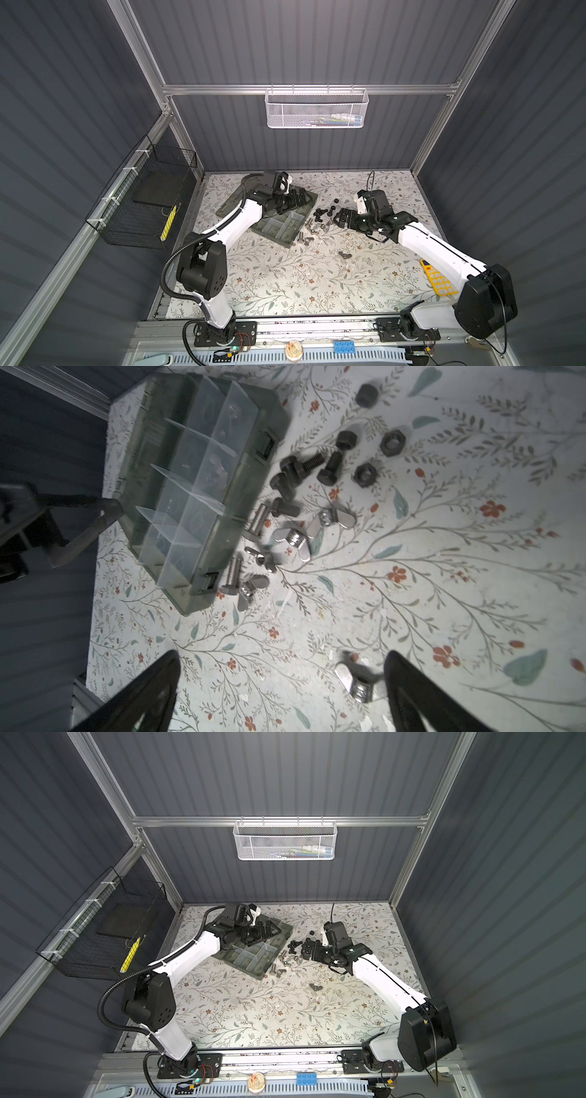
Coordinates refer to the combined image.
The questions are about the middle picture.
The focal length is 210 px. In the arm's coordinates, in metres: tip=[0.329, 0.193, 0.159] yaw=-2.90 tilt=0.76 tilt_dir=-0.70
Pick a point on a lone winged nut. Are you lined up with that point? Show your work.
Lone winged nut: at (356, 679)
Going straight down, the gripper lands at: (348, 608)
Offset right in the image ≈ 0.007 m
Offset up in the image ≈ -0.063 m
Image right, in the arm's axes = (cos(yaw), sin(yaw)) = (cos(-2.90), sin(-2.90)) = (-0.971, -0.239)
Image up, in the arm's axes = (-sin(yaw), cos(yaw)) = (0.239, -0.971)
Move = offset right × image right + offset up × image up = 0.007 × (-0.971, -0.239) + (-0.063) × (0.239, -0.971) = (-0.022, 0.059) m
Target = tip + move = (0.329, 0.193) + (-0.022, 0.059) = (0.307, 0.252) m
Length of the move = √((-0.022)² + 0.059²) = 0.063 m
Lined up (within 0.02 m)? 0.063 ≥ 0.02, so no
